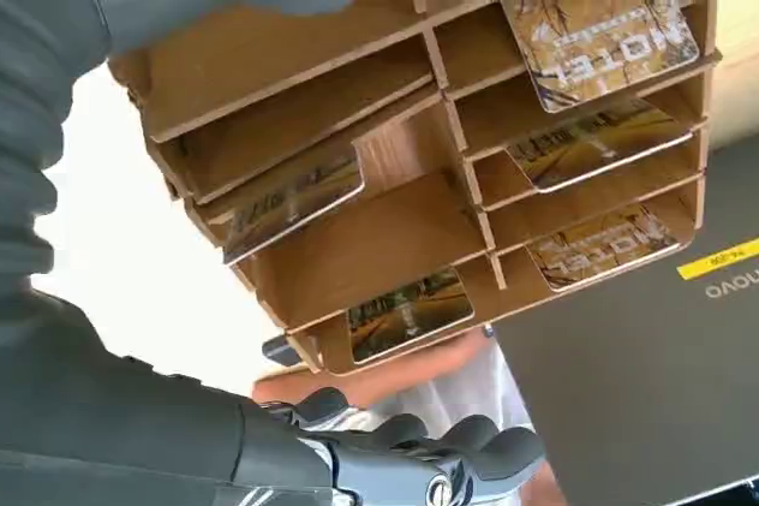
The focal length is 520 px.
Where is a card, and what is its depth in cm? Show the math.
Pixel: (425, 305)
Edges: (350, 338), (464, 290)
Size in the image = √((464 − 350)² + (338 − 290)²) = 124 px
True size ≈ 5.2 cm
Depth = focal length × true size ÷ size in the image = 520 × 5.2 ÷ 124 = 21.8 cm
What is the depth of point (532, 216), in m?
0.232
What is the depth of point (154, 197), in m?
0.319
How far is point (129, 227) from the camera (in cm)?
33.3
